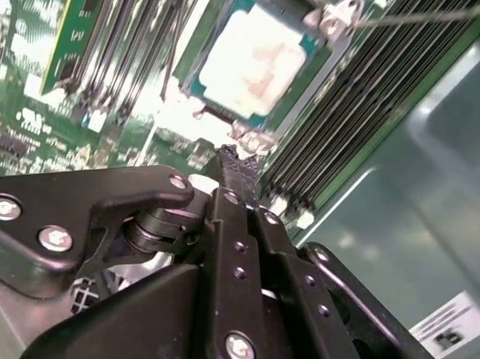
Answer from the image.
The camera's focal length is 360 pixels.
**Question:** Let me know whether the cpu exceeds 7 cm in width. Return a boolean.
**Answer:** false

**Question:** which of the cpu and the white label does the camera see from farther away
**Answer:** the cpu

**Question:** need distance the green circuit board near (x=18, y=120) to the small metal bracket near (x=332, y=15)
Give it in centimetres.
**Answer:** 17.8 cm

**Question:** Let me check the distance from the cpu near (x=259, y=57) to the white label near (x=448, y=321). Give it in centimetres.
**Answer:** 13.9 cm

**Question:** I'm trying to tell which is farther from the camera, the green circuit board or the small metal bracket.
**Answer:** the green circuit board

